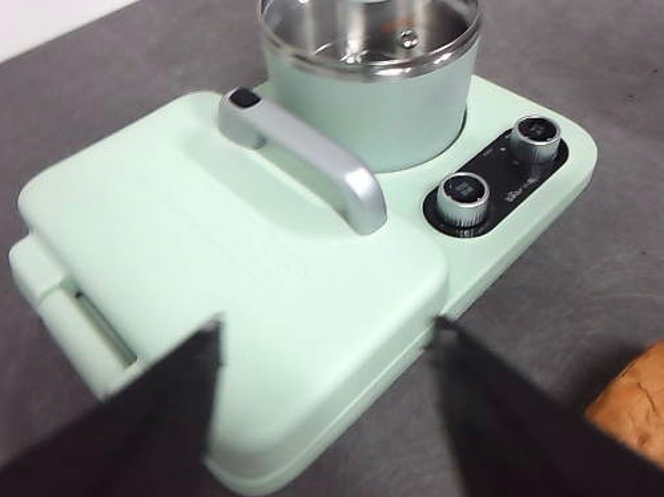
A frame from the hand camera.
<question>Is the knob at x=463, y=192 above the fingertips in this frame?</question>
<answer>Yes.</answer>
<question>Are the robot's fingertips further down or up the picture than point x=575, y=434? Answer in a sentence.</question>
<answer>In the picture, the robot's fingertips appear further up.</answer>
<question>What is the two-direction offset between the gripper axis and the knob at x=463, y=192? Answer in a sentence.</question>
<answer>Move 87 mm to the right and 66 mm down.</answer>
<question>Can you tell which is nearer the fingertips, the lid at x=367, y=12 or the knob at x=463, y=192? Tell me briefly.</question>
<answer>The nearer one: the knob.</answer>
